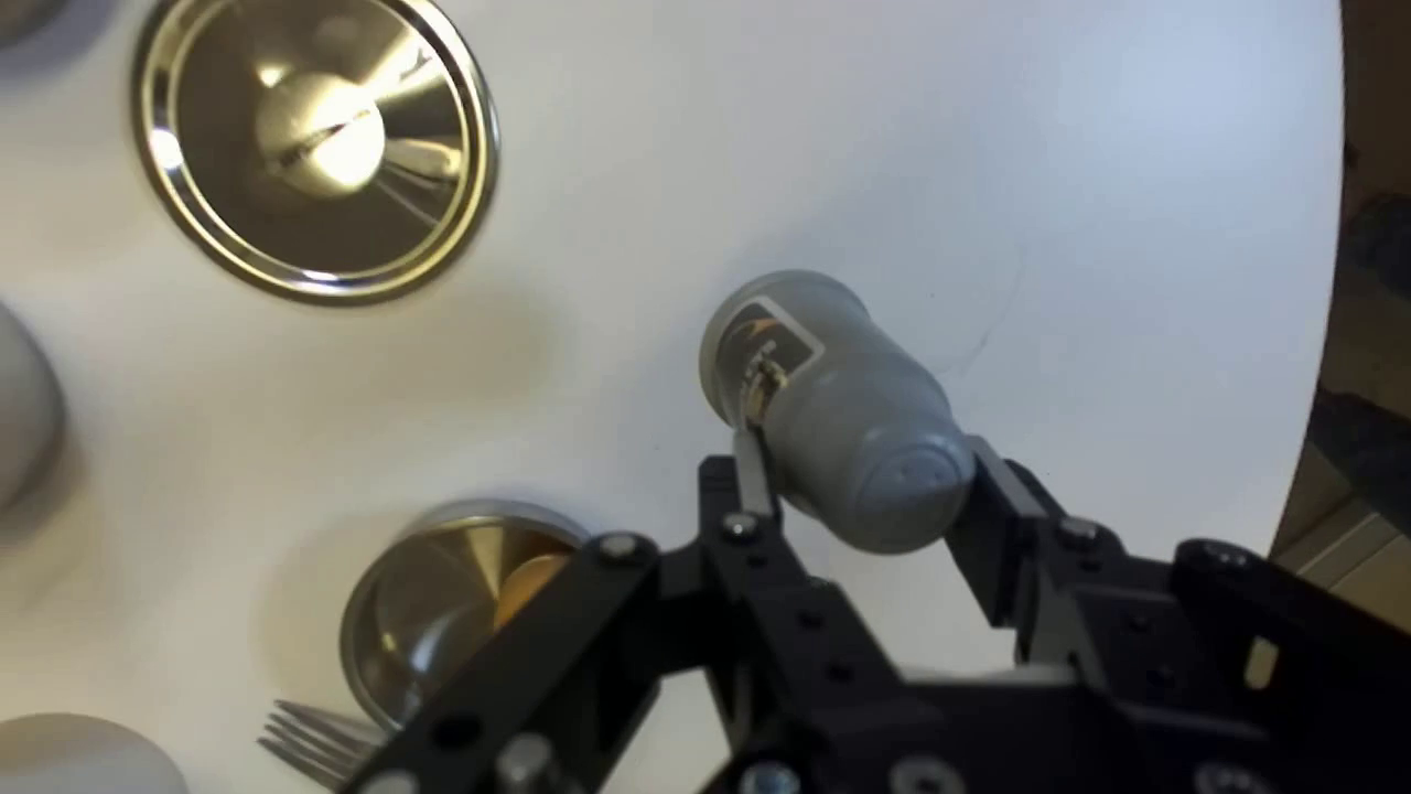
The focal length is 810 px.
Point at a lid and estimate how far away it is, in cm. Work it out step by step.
Position in the image: (321, 133)
Opposite edges: (141, 151), (496, 151)
Size in pixels = 496 - 141 = 355 px
Real size ≈ 9.8 cm
Depth = focal length * real size / size in pixels = 810 * 9.8 / 355 = 22.4 cm
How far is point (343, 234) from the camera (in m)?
0.24
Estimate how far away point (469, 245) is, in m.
0.25
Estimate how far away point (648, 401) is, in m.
0.28
